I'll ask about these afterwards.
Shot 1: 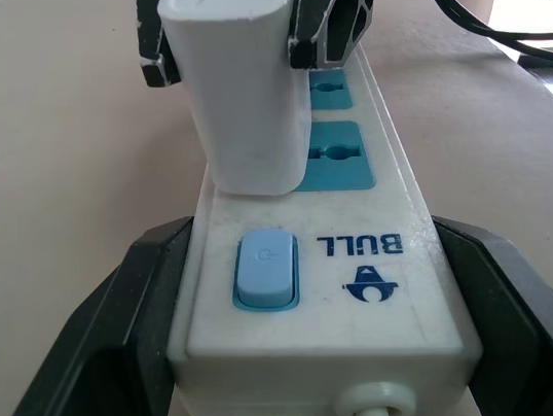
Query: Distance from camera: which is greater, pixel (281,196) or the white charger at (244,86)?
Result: pixel (281,196)
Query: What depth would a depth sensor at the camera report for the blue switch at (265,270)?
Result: around 80 mm
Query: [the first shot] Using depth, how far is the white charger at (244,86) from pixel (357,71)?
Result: around 91 mm
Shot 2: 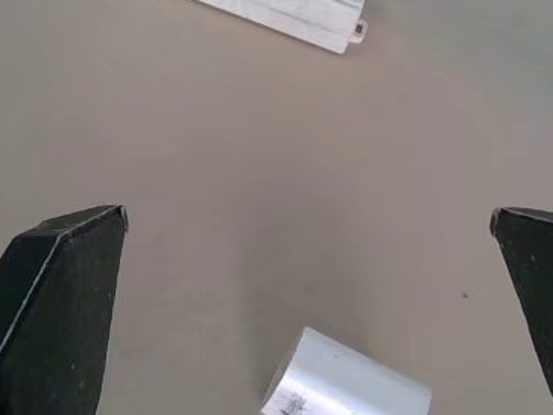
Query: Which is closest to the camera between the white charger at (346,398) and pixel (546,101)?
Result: the white charger at (346,398)
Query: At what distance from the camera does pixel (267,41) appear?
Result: around 327 mm
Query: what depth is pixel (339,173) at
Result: around 285 mm
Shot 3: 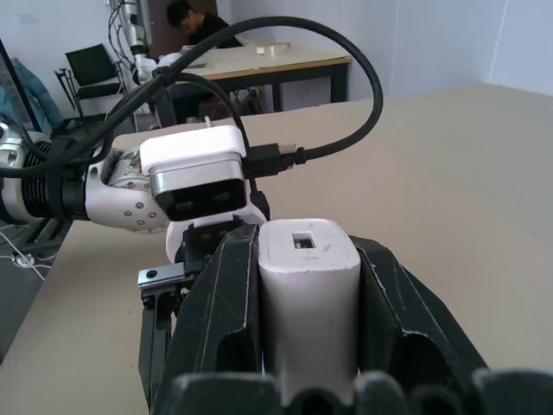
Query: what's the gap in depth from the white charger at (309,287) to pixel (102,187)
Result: around 186 mm
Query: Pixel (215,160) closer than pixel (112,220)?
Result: yes
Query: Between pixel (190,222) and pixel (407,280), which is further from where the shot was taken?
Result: pixel (190,222)
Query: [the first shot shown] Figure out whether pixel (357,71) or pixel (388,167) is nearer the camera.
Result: pixel (388,167)
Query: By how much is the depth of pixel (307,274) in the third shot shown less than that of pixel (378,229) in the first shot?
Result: 23 mm
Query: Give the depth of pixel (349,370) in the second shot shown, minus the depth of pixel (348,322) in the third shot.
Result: 122 mm
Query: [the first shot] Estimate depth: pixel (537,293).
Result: around 66 mm
